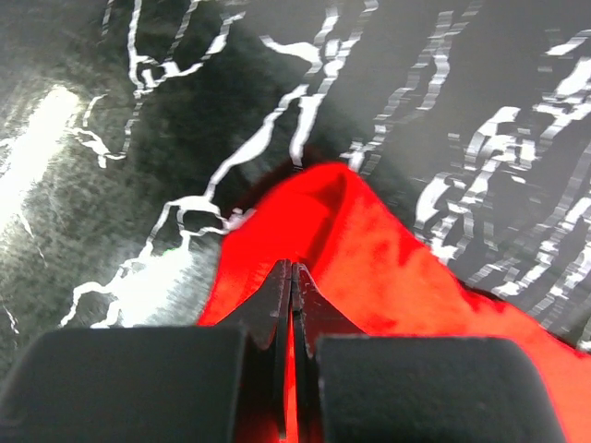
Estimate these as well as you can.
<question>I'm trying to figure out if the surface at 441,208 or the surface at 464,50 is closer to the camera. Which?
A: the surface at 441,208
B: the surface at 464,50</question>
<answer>B</answer>
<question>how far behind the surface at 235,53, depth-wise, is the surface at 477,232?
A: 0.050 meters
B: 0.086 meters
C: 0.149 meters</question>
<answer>B</answer>
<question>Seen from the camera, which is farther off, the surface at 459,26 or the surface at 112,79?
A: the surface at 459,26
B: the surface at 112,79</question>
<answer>A</answer>
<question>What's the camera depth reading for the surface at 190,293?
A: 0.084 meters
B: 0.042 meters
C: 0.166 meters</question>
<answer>C</answer>
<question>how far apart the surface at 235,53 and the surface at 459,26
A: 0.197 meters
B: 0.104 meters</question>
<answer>B</answer>
